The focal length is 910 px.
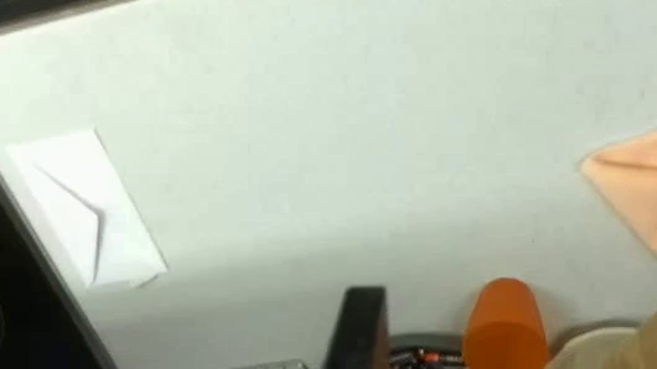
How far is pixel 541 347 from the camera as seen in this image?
80.0cm

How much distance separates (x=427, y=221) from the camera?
0.847 metres

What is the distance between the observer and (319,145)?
825 millimetres

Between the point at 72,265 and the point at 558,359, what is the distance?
49.4 centimetres

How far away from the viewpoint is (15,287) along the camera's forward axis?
38.49 inches

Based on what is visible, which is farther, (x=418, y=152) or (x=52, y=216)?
(x=52, y=216)

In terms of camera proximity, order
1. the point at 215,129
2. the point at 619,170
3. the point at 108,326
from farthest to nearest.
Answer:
the point at 108,326, the point at 215,129, the point at 619,170

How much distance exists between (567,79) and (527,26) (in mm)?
58

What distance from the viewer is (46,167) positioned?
2.933ft

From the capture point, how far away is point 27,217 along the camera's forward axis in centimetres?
92.9

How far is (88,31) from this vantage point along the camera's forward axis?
810mm

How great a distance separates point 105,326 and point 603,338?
516mm

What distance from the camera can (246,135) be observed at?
2.734 feet

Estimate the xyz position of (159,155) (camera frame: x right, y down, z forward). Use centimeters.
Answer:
(-15.2, -2.6, 86.3)

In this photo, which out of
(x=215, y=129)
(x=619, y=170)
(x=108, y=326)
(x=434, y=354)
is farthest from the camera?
(x=108, y=326)

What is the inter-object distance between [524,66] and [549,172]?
10.6 centimetres

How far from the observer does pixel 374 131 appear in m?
0.806

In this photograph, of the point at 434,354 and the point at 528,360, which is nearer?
the point at 528,360

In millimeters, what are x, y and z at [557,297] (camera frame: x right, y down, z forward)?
(224, 111, 866)

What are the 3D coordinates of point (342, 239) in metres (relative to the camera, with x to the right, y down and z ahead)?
(0.015, 0.053, 0.875)

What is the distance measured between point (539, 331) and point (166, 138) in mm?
381

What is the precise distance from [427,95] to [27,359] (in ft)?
1.797

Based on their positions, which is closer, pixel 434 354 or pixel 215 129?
pixel 215 129
